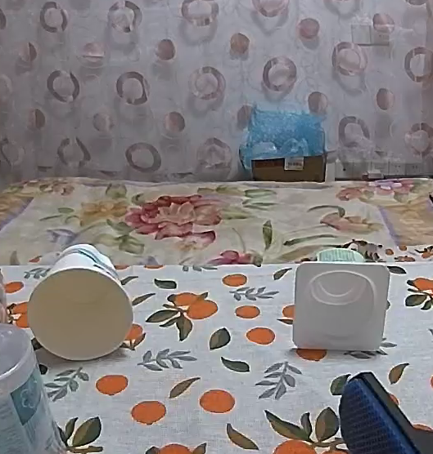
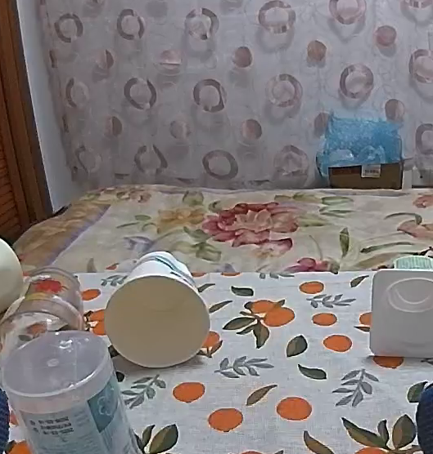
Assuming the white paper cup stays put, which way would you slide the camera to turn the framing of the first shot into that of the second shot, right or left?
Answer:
Left
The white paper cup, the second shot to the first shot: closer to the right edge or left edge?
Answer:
Left edge
